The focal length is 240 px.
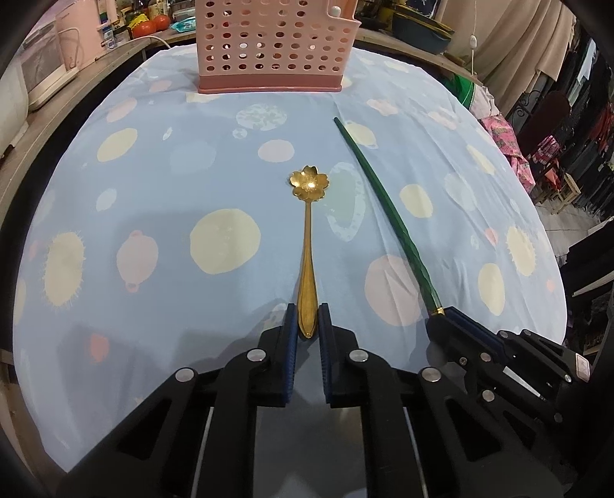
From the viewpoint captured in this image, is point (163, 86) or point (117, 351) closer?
point (117, 351)

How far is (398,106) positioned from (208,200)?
26.9 cm

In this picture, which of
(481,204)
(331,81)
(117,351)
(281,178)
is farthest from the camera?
(331,81)

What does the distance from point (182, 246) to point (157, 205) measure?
4.3cm

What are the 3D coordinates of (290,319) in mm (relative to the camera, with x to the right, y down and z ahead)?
(-8, 33, 106)

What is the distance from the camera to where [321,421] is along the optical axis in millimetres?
103

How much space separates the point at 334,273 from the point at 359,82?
0.969 ft

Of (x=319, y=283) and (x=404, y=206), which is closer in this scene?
(x=319, y=283)

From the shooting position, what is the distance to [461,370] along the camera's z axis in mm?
122

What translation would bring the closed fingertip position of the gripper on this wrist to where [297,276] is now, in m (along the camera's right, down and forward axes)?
(-0.006, -0.018, 0.009)

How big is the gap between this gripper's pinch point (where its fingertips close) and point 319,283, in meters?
0.018

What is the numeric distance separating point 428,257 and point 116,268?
8.73 inches

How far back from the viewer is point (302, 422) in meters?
0.101

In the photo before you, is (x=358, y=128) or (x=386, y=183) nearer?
(x=386, y=183)

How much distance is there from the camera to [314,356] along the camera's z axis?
119mm

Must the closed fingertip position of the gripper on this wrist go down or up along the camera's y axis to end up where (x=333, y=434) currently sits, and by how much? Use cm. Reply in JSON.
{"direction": "down", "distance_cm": 6.8}

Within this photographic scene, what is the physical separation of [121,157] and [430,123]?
1.197ft

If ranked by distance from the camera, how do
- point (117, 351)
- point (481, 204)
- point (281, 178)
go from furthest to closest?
point (481, 204) > point (281, 178) > point (117, 351)

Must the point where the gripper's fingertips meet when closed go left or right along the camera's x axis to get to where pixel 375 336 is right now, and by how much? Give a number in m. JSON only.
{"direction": "right", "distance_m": 0.041}

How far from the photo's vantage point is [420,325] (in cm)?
13.5

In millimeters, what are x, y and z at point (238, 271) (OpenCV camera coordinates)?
(-41, 14, 135)

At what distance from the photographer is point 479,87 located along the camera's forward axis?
25.52 inches

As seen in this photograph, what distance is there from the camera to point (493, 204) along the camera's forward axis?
0.207m

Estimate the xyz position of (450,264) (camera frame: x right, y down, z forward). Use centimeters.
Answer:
(11.2, 1.2, 16.1)

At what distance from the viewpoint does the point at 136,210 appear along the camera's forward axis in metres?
0.141

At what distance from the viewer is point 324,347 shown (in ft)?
0.291

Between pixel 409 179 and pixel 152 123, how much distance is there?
10.43 inches
